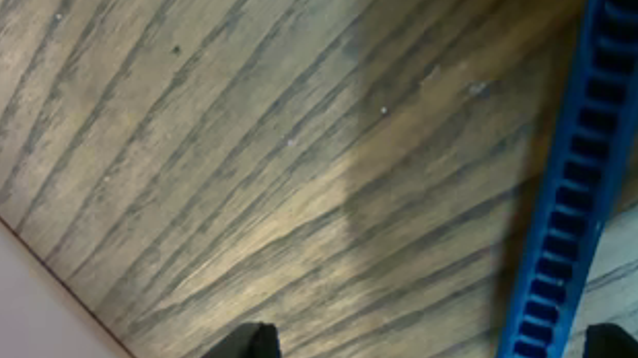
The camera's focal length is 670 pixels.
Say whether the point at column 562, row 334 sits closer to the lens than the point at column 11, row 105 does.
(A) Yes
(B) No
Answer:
(A) Yes
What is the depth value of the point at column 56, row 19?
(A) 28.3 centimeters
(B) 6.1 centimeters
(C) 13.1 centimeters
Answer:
(C) 13.1 centimeters
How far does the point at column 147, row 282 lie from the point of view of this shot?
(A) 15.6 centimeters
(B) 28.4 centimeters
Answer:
(A) 15.6 centimeters
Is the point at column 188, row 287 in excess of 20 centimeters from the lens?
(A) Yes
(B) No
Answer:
(B) No
